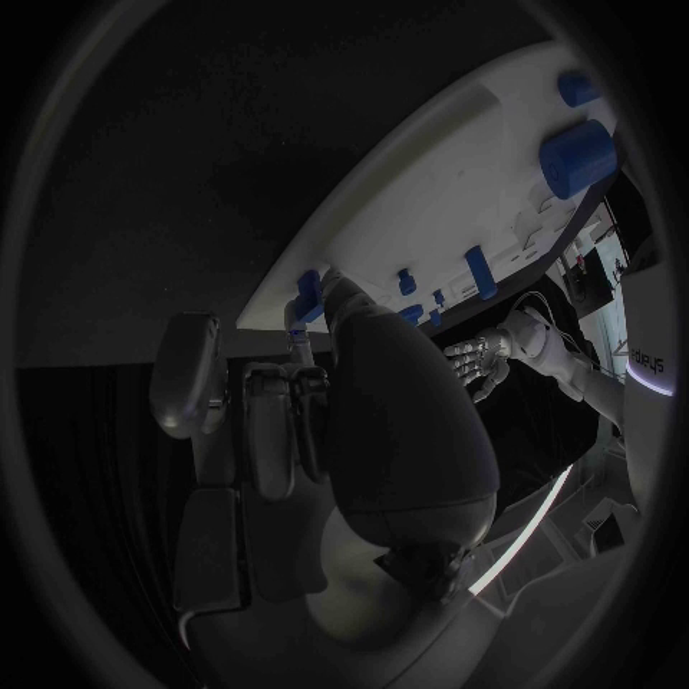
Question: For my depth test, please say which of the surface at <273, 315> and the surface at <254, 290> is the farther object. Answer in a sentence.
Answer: Between the surface at <273, 315> and the surface at <254, 290>, the object deeper in the scene is the surface at <273, 315>.

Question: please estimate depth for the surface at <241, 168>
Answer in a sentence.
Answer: The camera is separated from the surface at <241, 168> by 0.064 metres.

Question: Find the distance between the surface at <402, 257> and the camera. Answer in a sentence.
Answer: The distance between the lens and the surface at <402, 257> is 0.128 metres.

